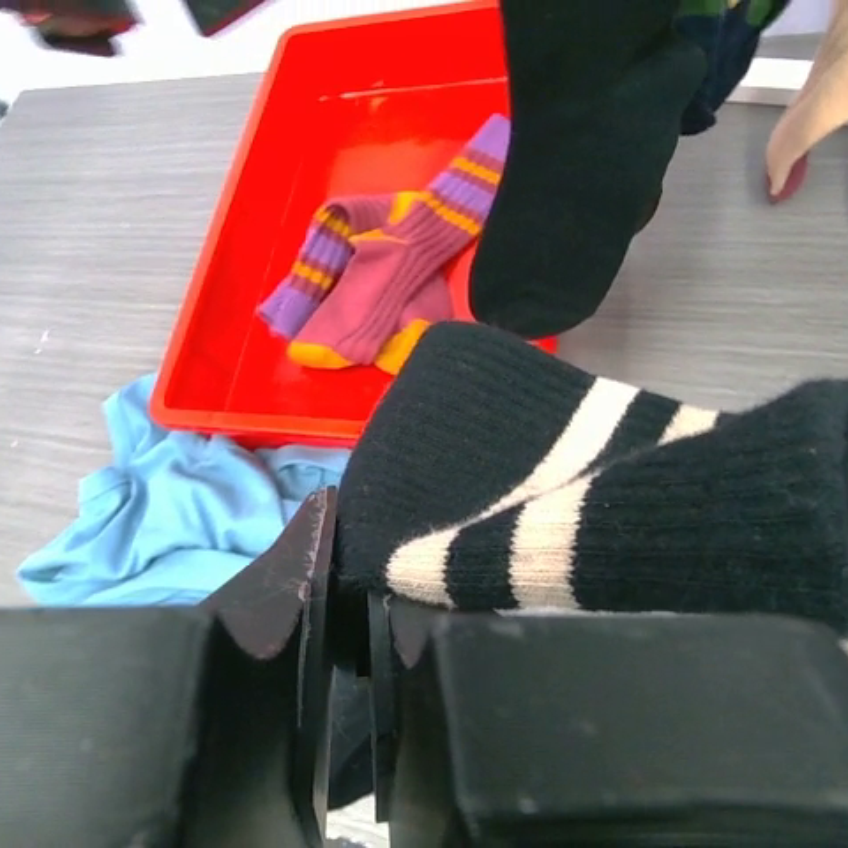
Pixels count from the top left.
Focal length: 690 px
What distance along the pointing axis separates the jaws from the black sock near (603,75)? about 22.8 centimetres
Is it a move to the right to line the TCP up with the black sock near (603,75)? yes
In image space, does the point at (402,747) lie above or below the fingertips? below
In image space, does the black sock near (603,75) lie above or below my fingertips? above
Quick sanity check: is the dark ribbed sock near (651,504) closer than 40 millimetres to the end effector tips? no
